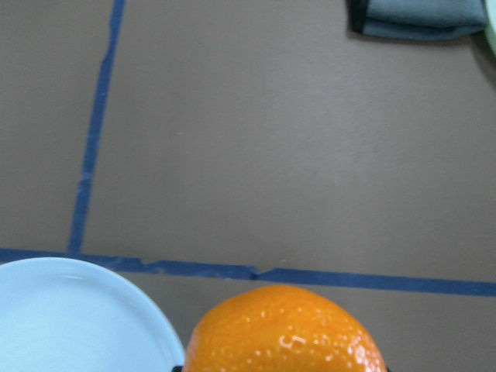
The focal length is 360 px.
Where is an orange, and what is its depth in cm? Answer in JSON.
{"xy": [282, 332], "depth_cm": 14.5}
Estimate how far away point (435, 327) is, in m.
0.240
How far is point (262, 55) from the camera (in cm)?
29.8
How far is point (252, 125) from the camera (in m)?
0.279
